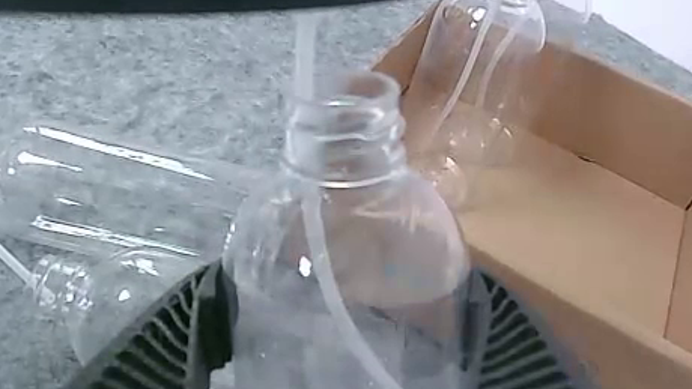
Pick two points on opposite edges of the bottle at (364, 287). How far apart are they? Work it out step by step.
True size ≈ 4.0 cm
Edges: (236, 287), (465, 287)
Apparent size = 465 − 236 = 229 px
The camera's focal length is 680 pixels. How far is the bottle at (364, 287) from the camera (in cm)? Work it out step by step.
Depth = focal length × true size ÷ apparent size = 680 × 4.0 ÷ 229 = 11.9 cm
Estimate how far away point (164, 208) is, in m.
0.264
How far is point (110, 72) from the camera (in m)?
0.316
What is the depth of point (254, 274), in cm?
11.7
